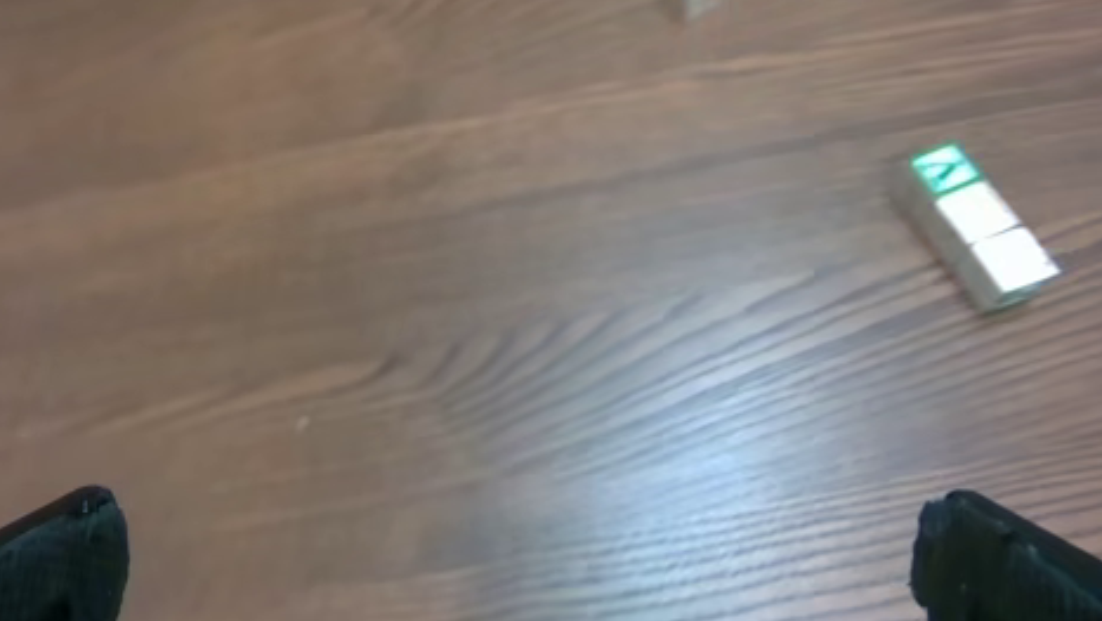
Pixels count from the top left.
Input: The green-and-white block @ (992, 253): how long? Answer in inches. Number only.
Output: 3.7
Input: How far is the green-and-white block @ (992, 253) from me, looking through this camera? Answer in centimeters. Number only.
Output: 40.0
